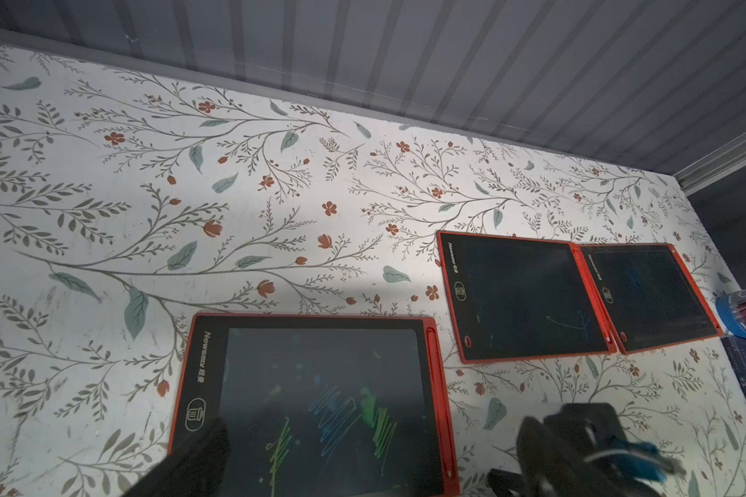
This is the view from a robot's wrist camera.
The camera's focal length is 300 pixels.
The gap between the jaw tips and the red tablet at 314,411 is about 16.3 centimeters.
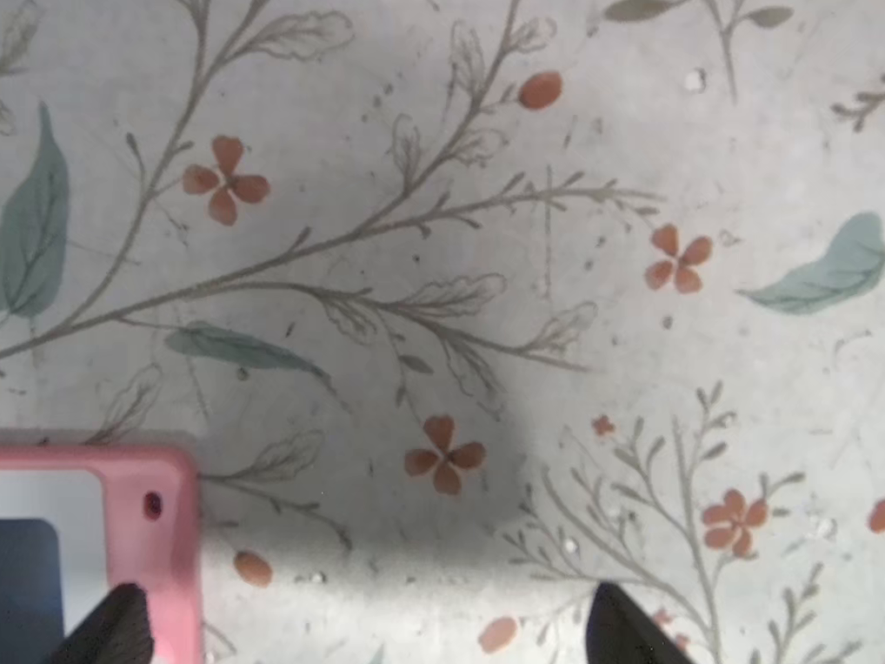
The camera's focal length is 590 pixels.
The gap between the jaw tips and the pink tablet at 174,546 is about 3.6 centimeters.
